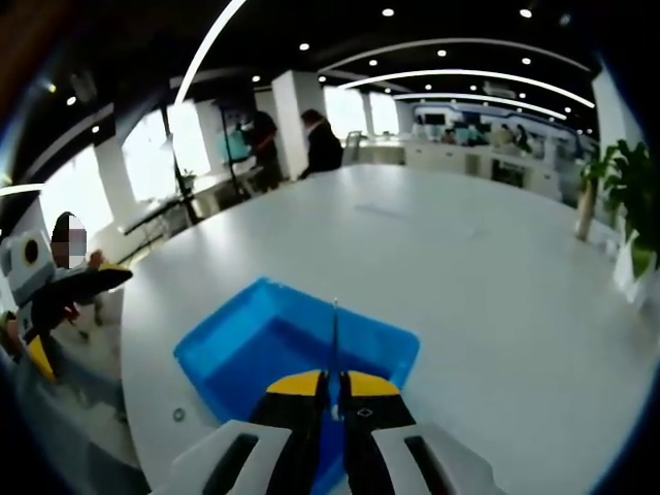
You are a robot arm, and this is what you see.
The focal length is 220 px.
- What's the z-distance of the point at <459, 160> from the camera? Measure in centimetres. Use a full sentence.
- In camera coordinates, the point at <459, 160> has a depth of 187.2 cm.
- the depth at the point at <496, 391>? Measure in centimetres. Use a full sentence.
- The estimated depth of the point at <496, 391> from the camera is 12.3 cm.
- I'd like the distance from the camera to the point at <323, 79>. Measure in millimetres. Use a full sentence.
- The point at <323, 79> appears at a camera distance of 3405 mm.
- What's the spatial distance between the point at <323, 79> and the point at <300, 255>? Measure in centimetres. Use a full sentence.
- The direct distance between the point at <323, 79> and the point at <300, 255> works out to 495.2 cm.
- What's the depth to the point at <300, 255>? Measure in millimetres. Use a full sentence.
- Looking through the camera, the point at <300, 255> is about 358 mm away.
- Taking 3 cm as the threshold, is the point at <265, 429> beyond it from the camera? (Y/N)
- Y.
